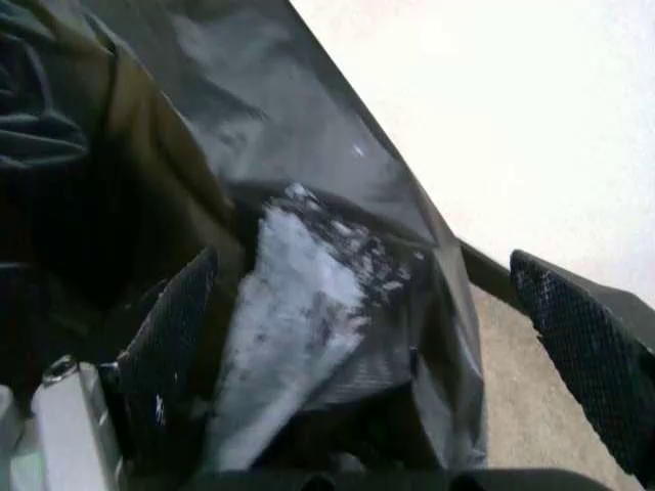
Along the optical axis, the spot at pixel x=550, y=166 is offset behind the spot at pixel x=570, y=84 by 61mm.
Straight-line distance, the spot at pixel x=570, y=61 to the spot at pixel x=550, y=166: 108mm.
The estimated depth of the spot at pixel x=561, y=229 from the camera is 492mm.
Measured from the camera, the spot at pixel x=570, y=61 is 367mm away.
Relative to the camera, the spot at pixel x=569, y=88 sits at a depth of 382mm.
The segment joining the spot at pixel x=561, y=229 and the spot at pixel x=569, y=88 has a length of 176mm.
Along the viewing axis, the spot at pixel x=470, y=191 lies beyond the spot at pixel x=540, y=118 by 85mm.
